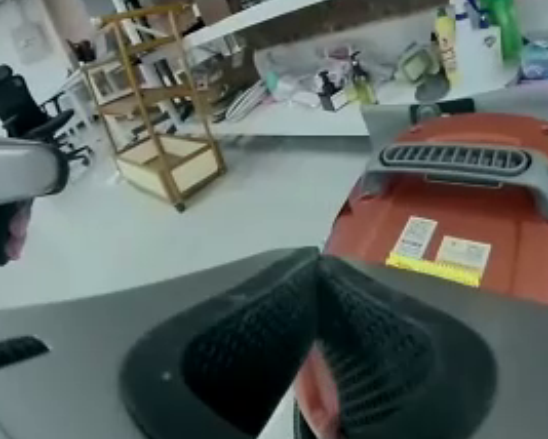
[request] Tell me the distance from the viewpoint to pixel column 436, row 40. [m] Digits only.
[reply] 0.97
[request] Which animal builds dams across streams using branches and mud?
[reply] The beaver.
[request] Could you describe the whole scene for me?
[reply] A dark gripper with perforated inner pads fills the foreground, beside a reddish-orange object with a grey vented part and labels on it. Behind them is a pale floor with a wooden shelf cart and a black office chair. A white surface along the back holds bottles and assorted other items.
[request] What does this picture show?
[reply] It shows a gripper's view of a cluttered indoor workspace, with a reddish-orange object close by and a wooden cart farther back.
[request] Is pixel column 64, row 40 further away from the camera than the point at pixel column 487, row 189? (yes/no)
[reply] Yes.
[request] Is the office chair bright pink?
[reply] No, it's black.
